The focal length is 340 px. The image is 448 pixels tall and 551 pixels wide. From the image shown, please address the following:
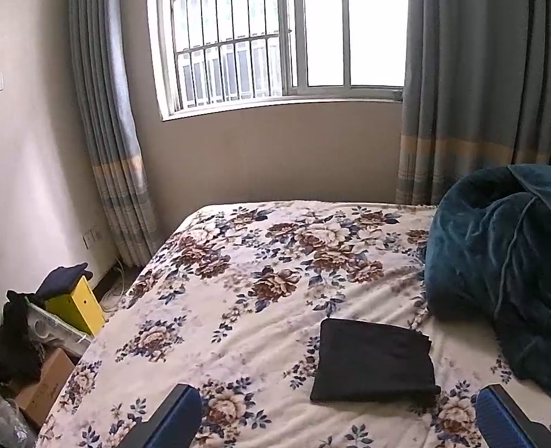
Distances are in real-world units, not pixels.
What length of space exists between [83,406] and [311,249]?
960 millimetres

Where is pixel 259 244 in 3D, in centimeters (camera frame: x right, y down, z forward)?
(-6.4, 8.2, 132.3)

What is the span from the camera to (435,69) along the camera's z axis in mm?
1269

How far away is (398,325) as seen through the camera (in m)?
0.856

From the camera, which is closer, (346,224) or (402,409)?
(402,409)

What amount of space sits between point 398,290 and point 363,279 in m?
0.123

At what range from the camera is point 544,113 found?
1172mm

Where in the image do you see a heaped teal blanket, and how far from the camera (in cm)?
(542, 267), 69.7 cm

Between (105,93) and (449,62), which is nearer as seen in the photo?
(449,62)

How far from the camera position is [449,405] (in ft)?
1.984

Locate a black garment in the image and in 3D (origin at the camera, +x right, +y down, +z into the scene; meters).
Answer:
(373, 362), at (0.237, 0.340, 0.733)

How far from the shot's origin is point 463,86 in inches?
50.91

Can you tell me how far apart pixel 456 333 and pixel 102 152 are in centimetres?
213.1

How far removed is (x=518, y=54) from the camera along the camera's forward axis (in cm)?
113.5

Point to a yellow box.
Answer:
(74, 303)

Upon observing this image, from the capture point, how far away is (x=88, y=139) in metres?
1.845

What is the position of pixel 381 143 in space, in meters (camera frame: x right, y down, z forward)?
(0.528, -0.430, 1.614)

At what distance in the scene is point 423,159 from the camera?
1.463 meters

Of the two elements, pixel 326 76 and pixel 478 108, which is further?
pixel 326 76

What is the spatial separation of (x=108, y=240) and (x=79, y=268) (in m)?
0.667
